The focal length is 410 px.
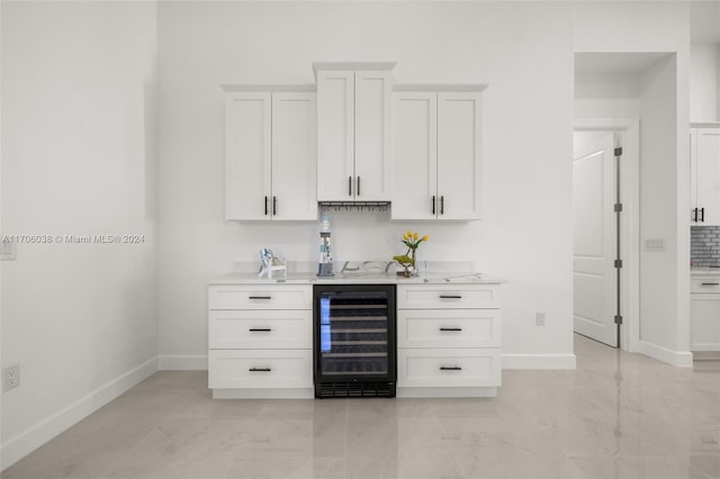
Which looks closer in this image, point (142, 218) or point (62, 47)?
point (62, 47)

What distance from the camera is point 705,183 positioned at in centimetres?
414

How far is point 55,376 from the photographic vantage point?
8.02ft

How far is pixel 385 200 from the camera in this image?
126 inches

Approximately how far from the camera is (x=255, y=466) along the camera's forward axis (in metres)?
2.08

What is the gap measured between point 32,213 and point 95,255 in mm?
615

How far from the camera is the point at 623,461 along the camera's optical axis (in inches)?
83.4

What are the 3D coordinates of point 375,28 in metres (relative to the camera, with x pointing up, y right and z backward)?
(1.93, 0.14, -3.71)

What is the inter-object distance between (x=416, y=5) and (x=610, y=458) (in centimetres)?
374

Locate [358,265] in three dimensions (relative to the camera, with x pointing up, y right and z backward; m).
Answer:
(-0.24, -0.02, -3.64)

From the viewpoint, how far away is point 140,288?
3391mm

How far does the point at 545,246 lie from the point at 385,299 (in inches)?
68.9

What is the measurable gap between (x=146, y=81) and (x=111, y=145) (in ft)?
2.76

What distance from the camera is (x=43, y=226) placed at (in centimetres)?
234

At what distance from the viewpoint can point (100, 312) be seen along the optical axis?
287cm

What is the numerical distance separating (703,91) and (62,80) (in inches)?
238

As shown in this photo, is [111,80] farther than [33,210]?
Yes

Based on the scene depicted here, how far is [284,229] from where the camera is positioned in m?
3.66

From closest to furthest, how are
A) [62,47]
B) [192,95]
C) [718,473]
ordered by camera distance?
[718,473] → [62,47] → [192,95]

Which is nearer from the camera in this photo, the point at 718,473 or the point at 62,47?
the point at 718,473

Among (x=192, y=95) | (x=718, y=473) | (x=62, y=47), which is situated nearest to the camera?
(x=718, y=473)

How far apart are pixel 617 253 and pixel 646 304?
0.58 metres

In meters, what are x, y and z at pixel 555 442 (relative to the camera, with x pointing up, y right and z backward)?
(-1.16, 1.12, -2.32)
